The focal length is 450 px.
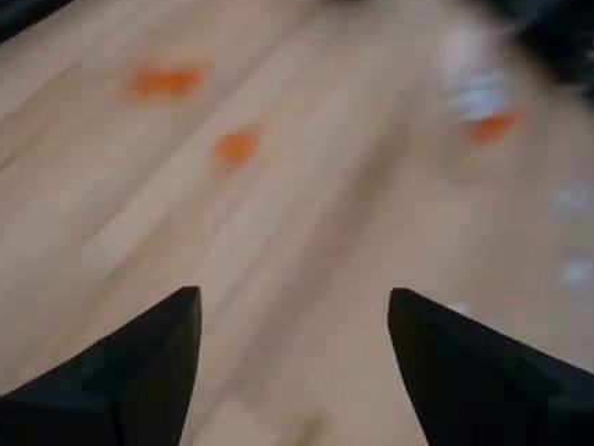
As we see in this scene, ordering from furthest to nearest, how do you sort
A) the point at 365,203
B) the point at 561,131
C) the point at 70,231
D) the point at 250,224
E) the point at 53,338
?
the point at 561,131 > the point at 365,203 > the point at 250,224 > the point at 70,231 > the point at 53,338

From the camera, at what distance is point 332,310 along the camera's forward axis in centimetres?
31.4

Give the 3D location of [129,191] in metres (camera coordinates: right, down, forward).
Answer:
(-0.108, -0.021, 0.283)

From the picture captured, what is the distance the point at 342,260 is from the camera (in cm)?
33.4

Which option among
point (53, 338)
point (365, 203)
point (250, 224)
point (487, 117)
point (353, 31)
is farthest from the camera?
point (487, 117)

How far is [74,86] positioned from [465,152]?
34.6 centimetres

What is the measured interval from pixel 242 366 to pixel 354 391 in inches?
3.14

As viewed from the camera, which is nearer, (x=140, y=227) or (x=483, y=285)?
(x=140, y=227)

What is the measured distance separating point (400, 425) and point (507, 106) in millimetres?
366

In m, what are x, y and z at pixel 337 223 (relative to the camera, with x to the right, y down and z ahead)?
(0.030, 0.000, 0.346)

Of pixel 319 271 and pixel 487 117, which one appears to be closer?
pixel 319 271

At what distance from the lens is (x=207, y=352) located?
26.5cm

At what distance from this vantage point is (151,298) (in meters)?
0.263

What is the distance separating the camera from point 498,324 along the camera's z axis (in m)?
0.375

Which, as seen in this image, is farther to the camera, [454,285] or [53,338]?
[454,285]

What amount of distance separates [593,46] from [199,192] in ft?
1.645

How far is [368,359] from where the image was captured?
31.1cm

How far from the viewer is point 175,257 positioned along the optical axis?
0.917 ft

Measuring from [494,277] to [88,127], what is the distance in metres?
0.342

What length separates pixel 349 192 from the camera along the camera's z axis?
14.27 inches

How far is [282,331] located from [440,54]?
0.357 meters

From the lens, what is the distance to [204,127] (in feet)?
1.074

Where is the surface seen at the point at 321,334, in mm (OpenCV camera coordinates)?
(16, 75, 303)
